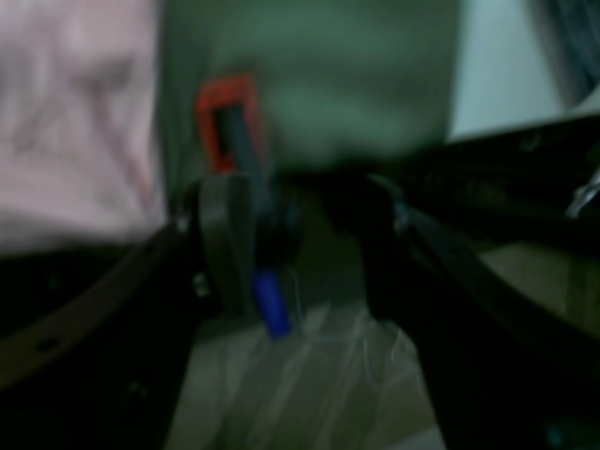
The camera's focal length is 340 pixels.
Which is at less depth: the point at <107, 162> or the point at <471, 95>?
Between the point at <107, 162> and the point at <471, 95>, the one that comes first in depth is the point at <107, 162>.
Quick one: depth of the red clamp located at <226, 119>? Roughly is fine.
The depth of the red clamp located at <226, 119> is 6 in.
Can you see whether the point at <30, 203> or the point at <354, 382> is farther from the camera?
Seen from the camera, of the point at <30, 203> and the point at <354, 382> the further one is the point at <354, 382>.
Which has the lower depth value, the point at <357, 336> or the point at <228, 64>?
Comparing how far the point at <357, 336> and the point at <228, 64> are from the camera, the nearer is the point at <228, 64>.
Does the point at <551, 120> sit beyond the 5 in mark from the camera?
Yes
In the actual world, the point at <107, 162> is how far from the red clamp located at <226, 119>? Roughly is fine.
Straight-line distance, the point at <107, 162> to the red clamp located at <226, 119>: 2 in.
